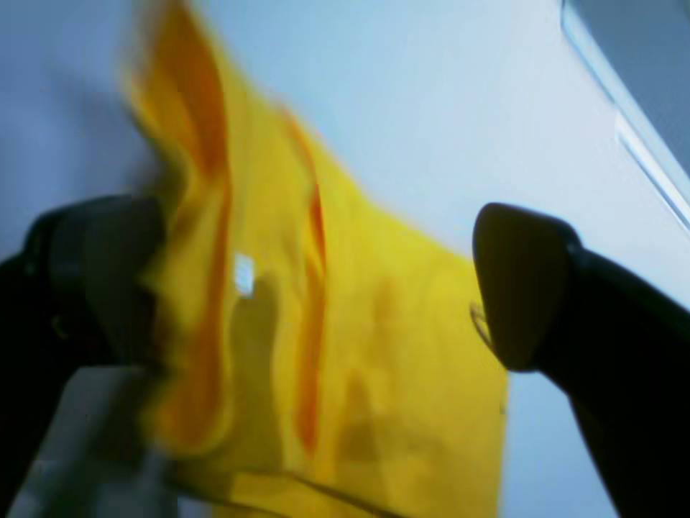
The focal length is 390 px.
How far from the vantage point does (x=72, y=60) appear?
7.00 inches

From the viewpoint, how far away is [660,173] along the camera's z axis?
0.616 m

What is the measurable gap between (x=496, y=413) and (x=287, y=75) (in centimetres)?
26.5

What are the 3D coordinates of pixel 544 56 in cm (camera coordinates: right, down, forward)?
(23.4, -23.9, 48.2)

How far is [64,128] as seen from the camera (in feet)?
0.564

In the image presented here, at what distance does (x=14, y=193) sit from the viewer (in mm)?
157

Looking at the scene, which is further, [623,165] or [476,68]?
[623,165]

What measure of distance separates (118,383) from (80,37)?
165mm

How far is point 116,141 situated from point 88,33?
0.055m

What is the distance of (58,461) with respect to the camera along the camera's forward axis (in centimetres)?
14.6

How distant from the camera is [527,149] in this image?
1.332 ft

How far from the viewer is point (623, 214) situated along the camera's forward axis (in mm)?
500

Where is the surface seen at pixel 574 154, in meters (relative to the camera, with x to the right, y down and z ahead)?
(0.259, -0.119, 0.466)

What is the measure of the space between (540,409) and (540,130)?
28.3cm

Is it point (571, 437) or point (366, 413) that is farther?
point (571, 437)

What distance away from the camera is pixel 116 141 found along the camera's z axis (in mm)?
185

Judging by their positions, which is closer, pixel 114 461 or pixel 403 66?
pixel 114 461
